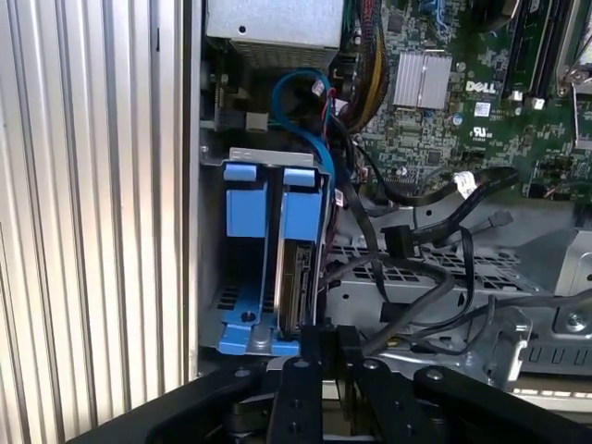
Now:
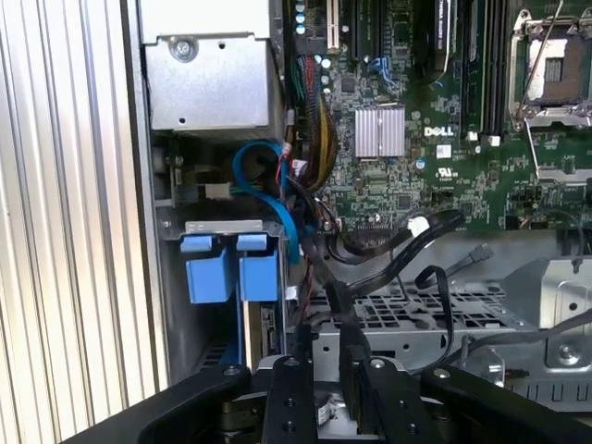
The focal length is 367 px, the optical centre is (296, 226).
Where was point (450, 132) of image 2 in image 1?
[492, 90]
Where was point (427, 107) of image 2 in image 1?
[474, 59]
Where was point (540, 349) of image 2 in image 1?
[551, 315]
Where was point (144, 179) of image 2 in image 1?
[193, 94]
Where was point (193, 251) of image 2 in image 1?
[237, 180]
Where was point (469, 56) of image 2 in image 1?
[529, 7]
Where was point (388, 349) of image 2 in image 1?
[407, 301]
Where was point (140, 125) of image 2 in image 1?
[194, 28]
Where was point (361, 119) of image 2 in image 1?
[404, 64]
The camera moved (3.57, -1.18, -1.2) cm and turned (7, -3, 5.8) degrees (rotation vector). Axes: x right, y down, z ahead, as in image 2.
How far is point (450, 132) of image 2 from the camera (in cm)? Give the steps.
Same point in image 1: (492, 90)
Lens distortion: small
Without the rotation = (492, 90) rotated by (-7, 3, -5.8) degrees = (496, 116)
Disparity in x = 496 - 450 = 46 px
Pixels from centre = 496 - 296 = 200 px
Depth = (focal length * move right - pixels from centre * move ahead) / disparity = (367 * 3.57 - 200 * (-1.2)) / 46 = (1310.19 - (-240)) / 46 = 1550.19 / 46 = 33.7 cm
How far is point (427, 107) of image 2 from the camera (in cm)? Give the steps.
Same point in image 1: (474, 59)
Lens distortion: small
Without the rotation = (474, 59) rotated by (-7, 3, -5.8) degrees = (473, 90)
Disparity in x = 473 - 427 = 46 px
Pixels from centre = 473 - 296 = 177 px
Depth = (focal length * move right - pixels from centre * move ahead) / disparity = (367 * 3.57 - 177 * (-1.2)) / 46 = (1310.19 - (-212.4)) / 46 = 1522.59 / 46 = 33.1 cm
